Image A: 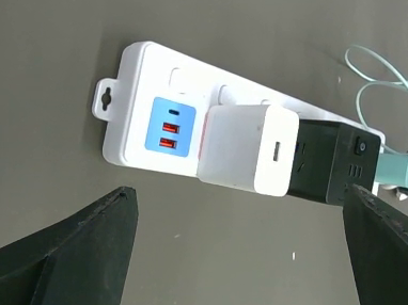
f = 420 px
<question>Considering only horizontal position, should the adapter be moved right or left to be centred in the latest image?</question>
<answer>Left.</answer>
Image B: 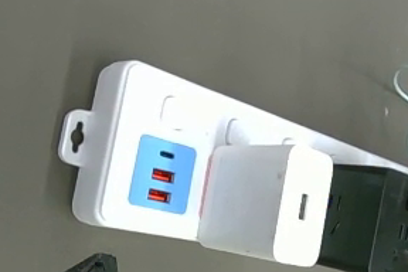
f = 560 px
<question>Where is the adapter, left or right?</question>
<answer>Right.</answer>
